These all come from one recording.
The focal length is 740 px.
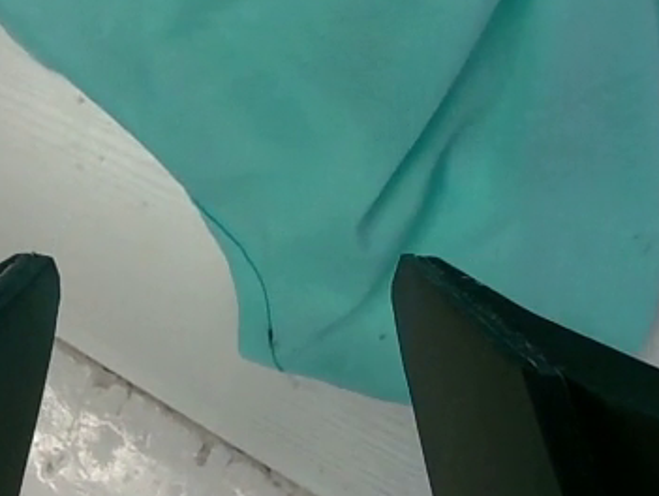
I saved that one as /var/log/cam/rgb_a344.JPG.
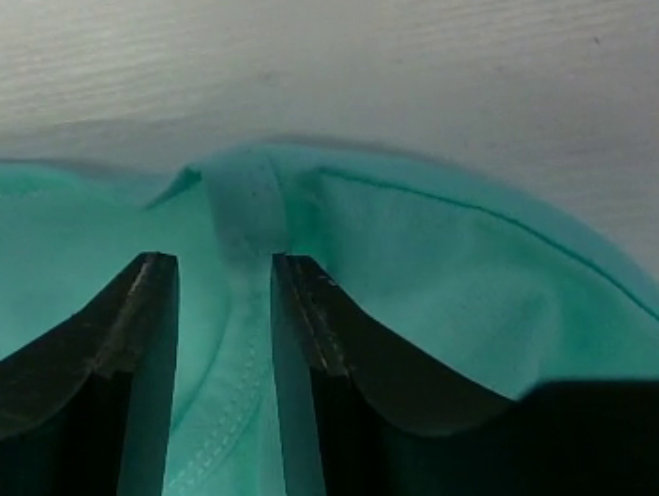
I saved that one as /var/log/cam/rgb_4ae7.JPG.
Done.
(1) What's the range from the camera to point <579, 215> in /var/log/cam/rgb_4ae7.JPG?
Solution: I'd estimate 17.3 centimetres.
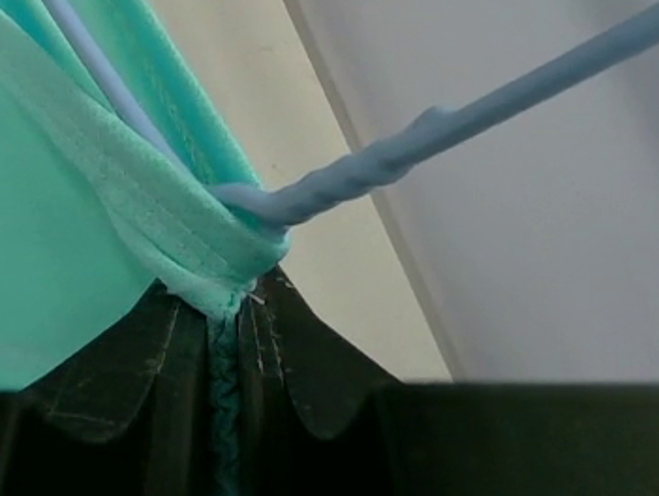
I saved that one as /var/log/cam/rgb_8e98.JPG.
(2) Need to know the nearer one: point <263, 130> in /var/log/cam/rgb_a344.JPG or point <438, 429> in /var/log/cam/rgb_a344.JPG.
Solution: Point <438, 429> in /var/log/cam/rgb_a344.JPG, it seems.
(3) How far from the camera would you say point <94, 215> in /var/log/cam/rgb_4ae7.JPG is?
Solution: Depth: 16.7 centimetres.
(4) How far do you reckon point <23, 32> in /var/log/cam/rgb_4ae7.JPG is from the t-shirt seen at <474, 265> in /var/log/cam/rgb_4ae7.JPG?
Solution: Straight line: 11.3 centimetres.
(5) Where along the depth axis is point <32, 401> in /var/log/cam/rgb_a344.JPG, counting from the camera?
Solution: Point <32, 401> in /var/log/cam/rgb_a344.JPG sits about 13.5 centimetres away.
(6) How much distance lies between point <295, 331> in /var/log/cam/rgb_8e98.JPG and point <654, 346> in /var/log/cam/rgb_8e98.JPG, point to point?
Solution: Just about 56.4 centimetres.
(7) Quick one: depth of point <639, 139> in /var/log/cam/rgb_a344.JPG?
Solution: I'd say 22.4 centimetres.
